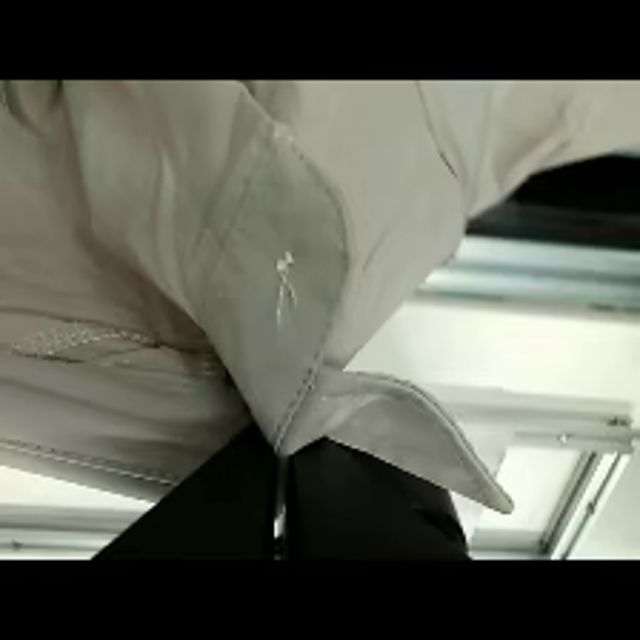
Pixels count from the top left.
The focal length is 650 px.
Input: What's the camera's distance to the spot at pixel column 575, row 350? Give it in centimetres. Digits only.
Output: 42.5
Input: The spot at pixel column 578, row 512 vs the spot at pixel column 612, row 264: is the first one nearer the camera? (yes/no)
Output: No
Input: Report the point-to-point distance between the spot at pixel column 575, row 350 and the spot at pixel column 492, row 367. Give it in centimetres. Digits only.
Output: 5.3
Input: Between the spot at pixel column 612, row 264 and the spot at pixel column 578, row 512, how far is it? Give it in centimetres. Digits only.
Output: 23.5
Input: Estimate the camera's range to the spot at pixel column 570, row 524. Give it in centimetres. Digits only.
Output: 53.6
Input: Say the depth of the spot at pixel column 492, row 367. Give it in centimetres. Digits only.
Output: 43.0
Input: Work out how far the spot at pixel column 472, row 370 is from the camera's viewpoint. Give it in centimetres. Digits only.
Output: 43.0
